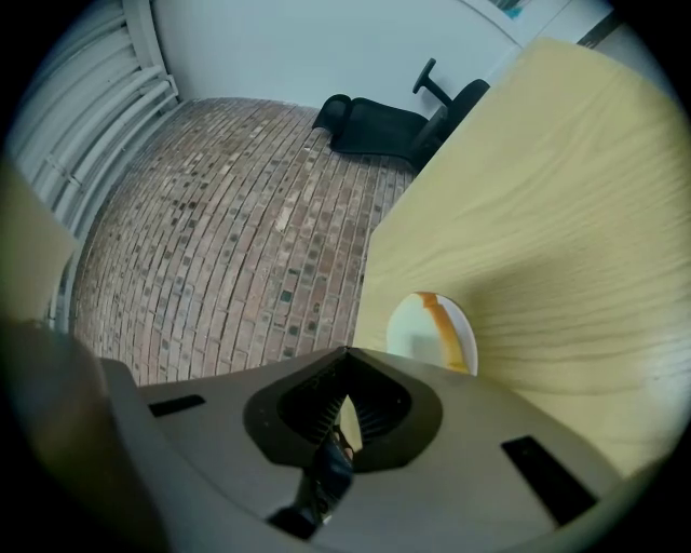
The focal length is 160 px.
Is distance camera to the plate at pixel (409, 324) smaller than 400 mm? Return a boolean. True
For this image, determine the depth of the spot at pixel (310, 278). 659 mm.
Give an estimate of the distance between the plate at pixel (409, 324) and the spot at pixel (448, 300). 73 mm.
